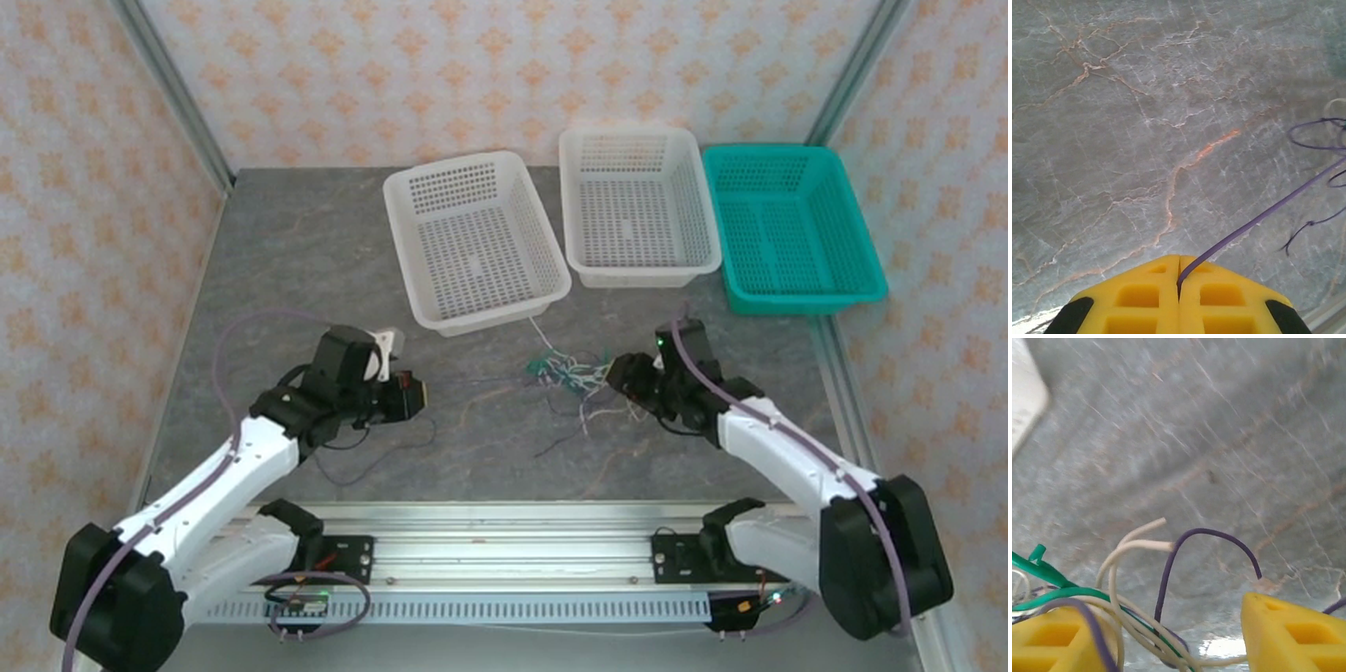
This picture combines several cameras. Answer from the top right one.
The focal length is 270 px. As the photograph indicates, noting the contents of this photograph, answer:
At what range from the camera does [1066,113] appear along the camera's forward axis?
0.549ft

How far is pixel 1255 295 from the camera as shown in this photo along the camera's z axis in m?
0.066

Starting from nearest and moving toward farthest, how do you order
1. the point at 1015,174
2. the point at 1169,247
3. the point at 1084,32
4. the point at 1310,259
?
the point at 1015,174, the point at 1084,32, the point at 1169,247, the point at 1310,259

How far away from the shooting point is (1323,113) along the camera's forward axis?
31.7 centimetres

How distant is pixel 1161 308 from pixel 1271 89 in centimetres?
25.4

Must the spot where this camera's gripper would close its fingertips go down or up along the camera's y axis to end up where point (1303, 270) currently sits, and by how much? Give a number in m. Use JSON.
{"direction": "down", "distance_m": 0.072}

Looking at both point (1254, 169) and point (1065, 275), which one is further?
point (1254, 169)

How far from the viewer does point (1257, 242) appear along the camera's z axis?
0.248 m

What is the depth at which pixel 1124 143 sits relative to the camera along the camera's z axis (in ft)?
0.612

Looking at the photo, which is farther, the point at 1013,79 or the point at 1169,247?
the point at 1169,247

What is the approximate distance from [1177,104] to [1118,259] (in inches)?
4.73

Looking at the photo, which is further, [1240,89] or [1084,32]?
[1240,89]

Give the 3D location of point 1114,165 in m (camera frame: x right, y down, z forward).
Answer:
(-0.043, -0.001, 0.182)

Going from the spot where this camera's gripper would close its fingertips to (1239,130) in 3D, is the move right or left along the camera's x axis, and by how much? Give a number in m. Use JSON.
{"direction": "right", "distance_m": 0.054}

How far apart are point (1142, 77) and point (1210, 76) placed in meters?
0.064

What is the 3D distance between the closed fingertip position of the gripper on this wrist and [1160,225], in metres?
0.105

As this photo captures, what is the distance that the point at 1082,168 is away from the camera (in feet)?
0.560

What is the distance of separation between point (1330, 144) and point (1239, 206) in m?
0.160

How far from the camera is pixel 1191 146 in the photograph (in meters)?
0.216

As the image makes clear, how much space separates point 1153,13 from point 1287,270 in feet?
0.850

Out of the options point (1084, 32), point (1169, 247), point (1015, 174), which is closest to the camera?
point (1015, 174)

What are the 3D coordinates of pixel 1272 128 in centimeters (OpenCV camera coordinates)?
(9.1, -3.8, 26.8)

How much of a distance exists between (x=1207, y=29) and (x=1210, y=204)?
5.79 inches

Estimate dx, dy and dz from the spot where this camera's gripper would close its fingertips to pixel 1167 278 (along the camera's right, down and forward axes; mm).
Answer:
(-3, -5, -19)

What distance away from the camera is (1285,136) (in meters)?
0.277

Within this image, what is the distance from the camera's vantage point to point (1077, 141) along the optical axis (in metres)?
0.170

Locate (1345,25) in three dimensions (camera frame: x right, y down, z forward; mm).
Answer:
(216, -182, 355)
